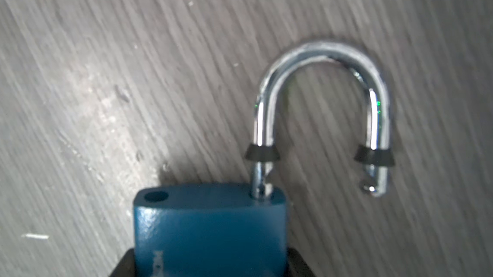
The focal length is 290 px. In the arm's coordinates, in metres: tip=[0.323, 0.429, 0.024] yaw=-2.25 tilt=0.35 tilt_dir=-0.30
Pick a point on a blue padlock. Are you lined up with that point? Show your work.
Blue padlock: at (210, 225)
Where the gripper would land: (211, 262)
Gap right in the image ≈ 0.002 m
Gap up in the image ≈ 0.020 m
Image right, in the arm's axes = (cos(yaw), sin(yaw)) = (cos(-2.25), sin(-2.25)) = (-0.628, -0.778)
Image up, in the arm's axes = (-sin(yaw), cos(yaw)) = (0.778, -0.628)
Move = gap right × image right + gap up × image up = 0.002 × (-0.628, -0.778) + 0.020 × (0.778, -0.628) = (0.014, -0.014) m
Goal = tip + move = (0.323, 0.429) + (0.014, -0.014) = (0.337, 0.415) m
Distance to move = √(0.014² + (-0.014)²) = 0.01980 m
Lined up (within 0.02 m)? 0.01980 < 0.02, so yes
